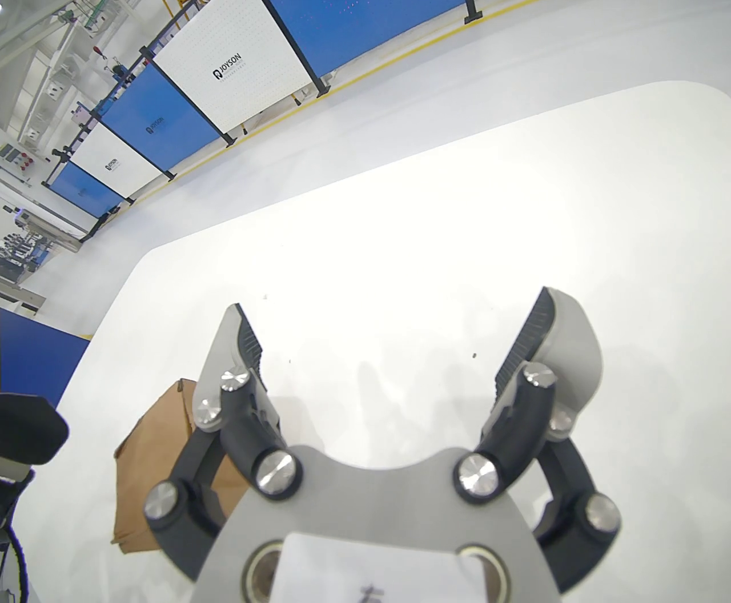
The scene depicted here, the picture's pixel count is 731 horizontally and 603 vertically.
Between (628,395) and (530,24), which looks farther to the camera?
(530,24)

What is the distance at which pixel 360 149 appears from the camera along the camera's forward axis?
6.216 feet

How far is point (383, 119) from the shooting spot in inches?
77.54

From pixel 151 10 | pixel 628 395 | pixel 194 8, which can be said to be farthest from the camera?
pixel 151 10

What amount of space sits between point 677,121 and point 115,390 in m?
0.744

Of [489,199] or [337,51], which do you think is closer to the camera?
[489,199]

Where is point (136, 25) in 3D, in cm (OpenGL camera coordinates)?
(-313.2, 346.5, -309.0)

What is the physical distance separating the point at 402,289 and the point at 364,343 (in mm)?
60

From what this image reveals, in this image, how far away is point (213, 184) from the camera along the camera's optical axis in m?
3.014

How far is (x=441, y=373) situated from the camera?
0.656 ft

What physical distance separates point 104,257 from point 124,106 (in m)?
2.016

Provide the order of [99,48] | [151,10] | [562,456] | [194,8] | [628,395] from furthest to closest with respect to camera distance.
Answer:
[99,48]
[151,10]
[194,8]
[628,395]
[562,456]

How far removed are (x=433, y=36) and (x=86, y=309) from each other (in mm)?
4552

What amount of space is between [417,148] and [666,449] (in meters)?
1.736

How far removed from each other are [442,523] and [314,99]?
3.616 meters

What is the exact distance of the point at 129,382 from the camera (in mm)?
385

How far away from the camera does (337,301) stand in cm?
28.0

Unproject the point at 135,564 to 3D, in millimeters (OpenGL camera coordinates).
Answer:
(-232, -262, -229)

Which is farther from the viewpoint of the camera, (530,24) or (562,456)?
(530,24)

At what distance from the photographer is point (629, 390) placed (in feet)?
0.488

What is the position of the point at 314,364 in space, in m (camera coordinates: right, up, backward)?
(-0.055, -0.067, -0.254)

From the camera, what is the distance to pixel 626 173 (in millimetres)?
212

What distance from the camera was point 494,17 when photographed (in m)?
2.018
